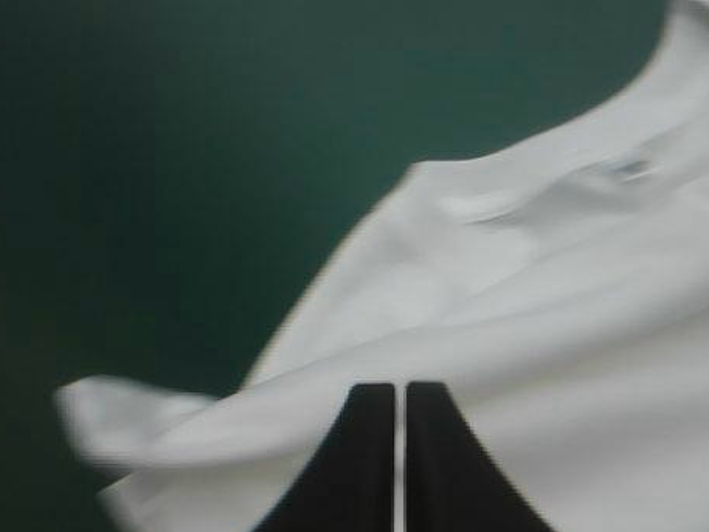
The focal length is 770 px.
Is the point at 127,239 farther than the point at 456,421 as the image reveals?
Yes

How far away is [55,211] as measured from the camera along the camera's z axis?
1.207 feet

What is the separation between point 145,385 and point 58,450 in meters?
0.050

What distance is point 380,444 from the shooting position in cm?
9.6

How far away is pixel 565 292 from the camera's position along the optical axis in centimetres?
30.8

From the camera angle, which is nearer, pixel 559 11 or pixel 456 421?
pixel 456 421

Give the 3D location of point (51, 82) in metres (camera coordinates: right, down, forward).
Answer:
(-0.145, -0.088, 0.376)

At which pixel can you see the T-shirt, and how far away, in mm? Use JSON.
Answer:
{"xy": [638, 304], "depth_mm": 300}

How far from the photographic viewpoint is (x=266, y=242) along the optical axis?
340mm

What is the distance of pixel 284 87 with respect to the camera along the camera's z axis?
13.68 inches

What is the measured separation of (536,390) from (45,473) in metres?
0.219

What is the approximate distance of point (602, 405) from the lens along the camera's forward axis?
30.1 centimetres

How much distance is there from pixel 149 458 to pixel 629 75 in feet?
0.847

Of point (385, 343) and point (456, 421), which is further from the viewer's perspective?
point (385, 343)

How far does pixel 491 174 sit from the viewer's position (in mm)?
316

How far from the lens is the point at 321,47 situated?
34.5 cm

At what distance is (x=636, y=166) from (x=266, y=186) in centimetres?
15.8

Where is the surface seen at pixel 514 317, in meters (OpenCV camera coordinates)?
(0.066, 0.021, 0.312)
